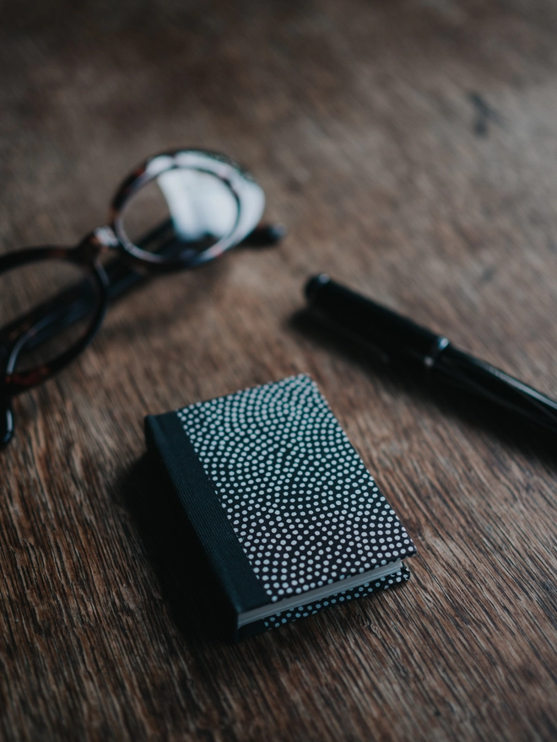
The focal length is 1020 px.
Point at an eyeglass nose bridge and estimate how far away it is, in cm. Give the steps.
Position in the image: (95, 244)
Edge pixels: (73, 259), (114, 232)
Size in the image = √((114 - 73)² + (259 - 232)²) = 49 px
Physical size ≈ 1.7 cm
Distance = focal length × physical size / size in the image = 1020 × 1.7 / 49 = 35.4 cm
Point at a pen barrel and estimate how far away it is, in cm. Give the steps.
Position in the image: (375, 325)
Edge pixels: (305, 286), (435, 357)
Size in the image = √((435 - 305)² + (357 - 286)²) = 148 px
Physical size ≈ 4.8 cm
Distance = focal length × physical size / size in the image = 1020 × 4.8 / 148 = 33.1 cm
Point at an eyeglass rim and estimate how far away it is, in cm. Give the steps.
Position in the image: (199, 163)
Edge pixels: (110, 214), (262, 190)
Size in the image = √((262 - 110)² + (214 - 190)²) = 154 px
Physical size ≈ 5.6 cm
Distance = focal length × physical size / size in the image = 1020 × 5.6 / 154 = 37.1 cm
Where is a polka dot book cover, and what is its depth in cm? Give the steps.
Position in the image: (279, 503)
Edge pixels: (198, 402), (353, 599)
Size in the image = √((353 - 198)² + (599 - 402)²) = 251 px
Physical size ≈ 6.9 cm
Distance = focal length × physical size / size in the image = 1020 × 6.9 / 251 = 28.0 cm
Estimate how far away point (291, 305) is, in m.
0.35
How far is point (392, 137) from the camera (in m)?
0.41
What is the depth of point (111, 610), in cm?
27.7
